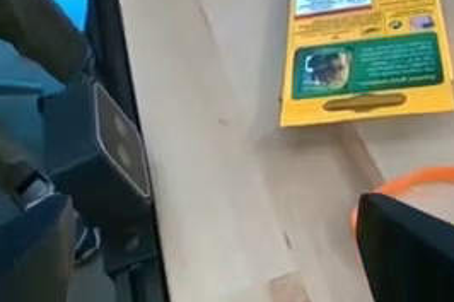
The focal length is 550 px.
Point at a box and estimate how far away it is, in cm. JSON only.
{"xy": [366, 43], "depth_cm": 25.3}
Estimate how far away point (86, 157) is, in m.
0.210
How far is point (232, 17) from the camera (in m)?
0.317
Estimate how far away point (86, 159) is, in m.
0.210
